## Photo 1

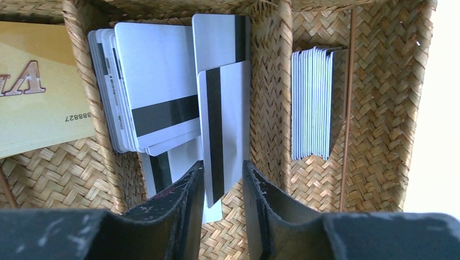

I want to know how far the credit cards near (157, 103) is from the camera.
4.3 inches
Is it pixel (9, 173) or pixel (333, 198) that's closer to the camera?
Pixel (9, 173)
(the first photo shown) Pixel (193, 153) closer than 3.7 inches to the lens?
No
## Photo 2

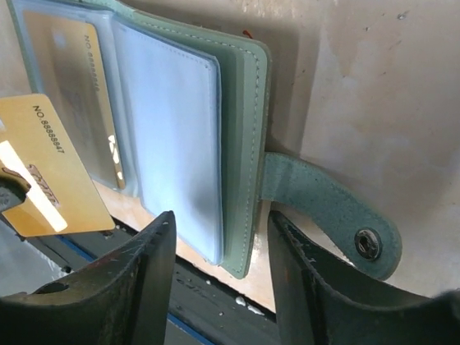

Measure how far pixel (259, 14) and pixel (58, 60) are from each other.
4.4 inches
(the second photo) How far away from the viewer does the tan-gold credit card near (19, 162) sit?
6.2 inches
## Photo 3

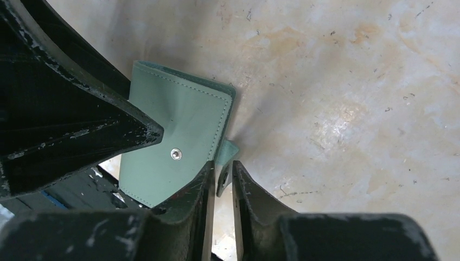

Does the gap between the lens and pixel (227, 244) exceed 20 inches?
No
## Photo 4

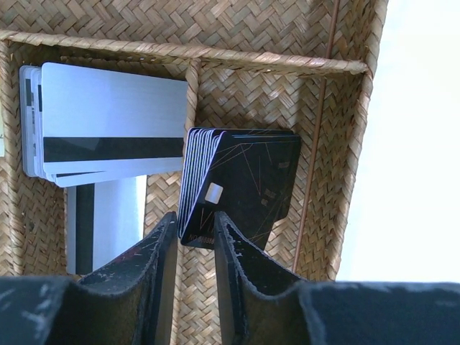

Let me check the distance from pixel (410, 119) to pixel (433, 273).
4.8 inches
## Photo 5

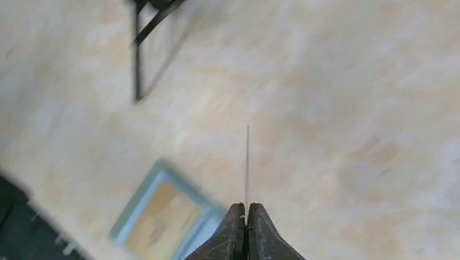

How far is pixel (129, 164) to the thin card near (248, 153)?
5.5 inches
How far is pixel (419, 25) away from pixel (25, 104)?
18.1 inches
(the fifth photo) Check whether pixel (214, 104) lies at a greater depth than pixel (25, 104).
No
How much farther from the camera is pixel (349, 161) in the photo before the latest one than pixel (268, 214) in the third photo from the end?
3.5 inches
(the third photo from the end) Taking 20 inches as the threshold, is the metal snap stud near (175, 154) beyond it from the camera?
No
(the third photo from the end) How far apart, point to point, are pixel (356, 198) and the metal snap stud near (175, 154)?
5.4 inches
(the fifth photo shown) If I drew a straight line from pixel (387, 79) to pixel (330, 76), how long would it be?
2.0 inches
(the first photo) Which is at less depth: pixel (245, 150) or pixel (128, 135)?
Pixel (128, 135)
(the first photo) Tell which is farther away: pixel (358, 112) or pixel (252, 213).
Pixel (358, 112)
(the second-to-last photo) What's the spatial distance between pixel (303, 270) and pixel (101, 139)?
6.1 inches
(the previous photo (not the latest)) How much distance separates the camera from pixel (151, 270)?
3.1 inches
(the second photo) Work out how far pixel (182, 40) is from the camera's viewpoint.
4.7 inches
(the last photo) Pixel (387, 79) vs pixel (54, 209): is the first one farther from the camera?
No
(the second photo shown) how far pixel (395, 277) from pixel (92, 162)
6.3 inches
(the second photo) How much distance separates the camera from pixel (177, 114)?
5.2 inches
